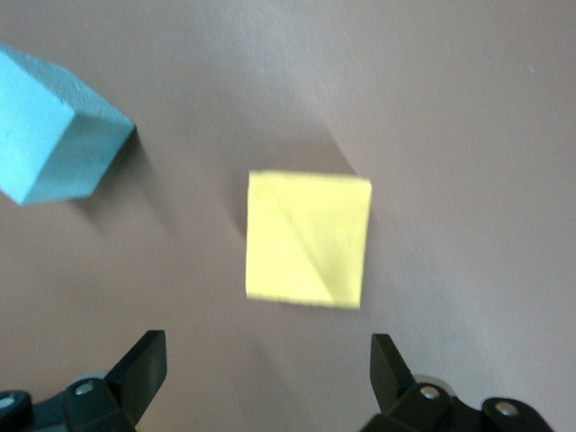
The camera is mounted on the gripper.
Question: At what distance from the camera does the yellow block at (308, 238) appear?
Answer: ~7.0 inches.

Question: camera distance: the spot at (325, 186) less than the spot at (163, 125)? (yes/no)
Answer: Yes.

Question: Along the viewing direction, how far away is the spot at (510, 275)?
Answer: ~9.0 inches.

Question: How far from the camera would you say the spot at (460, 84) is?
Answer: ~8.3 inches.

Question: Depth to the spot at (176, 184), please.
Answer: ~9.4 inches.

